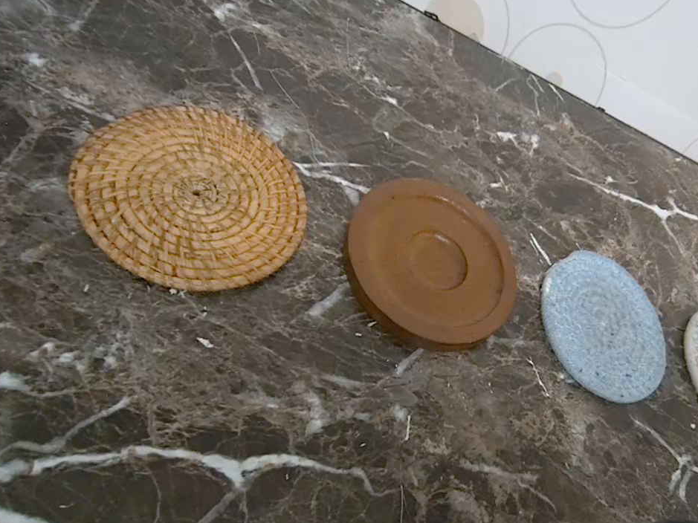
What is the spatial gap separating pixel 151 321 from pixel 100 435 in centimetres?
5.0

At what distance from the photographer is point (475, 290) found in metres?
0.295

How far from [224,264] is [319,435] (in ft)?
0.301

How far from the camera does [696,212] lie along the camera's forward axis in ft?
1.394

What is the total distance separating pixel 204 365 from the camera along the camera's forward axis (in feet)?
0.799

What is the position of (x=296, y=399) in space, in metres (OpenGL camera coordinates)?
(-0.022, -0.062, -0.245)

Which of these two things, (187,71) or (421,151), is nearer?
(187,71)

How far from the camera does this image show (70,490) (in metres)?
0.208

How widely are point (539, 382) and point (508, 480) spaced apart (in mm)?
62

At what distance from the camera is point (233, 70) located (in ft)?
1.127

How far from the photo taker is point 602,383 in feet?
0.941

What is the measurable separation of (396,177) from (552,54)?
0.258 meters

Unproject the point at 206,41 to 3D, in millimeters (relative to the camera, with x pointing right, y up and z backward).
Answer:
(-80, 123, -350)

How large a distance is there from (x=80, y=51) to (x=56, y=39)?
0.041 feet

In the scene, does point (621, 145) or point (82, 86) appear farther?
point (621, 145)

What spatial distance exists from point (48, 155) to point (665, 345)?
1.269 ft

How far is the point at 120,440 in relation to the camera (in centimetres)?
22.0

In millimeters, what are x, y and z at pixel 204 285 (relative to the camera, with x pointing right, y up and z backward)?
(-64, -12, -259)

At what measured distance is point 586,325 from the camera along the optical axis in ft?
1.015

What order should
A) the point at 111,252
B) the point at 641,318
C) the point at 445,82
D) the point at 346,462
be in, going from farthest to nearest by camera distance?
1. the point at 445,82
2. the point at 641,318
3. the point at 111,252
4. the point at 346,462

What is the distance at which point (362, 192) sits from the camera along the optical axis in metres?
0.323

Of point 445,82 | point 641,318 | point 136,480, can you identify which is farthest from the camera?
point 445,82

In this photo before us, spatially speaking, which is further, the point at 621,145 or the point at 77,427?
the point at 621,145
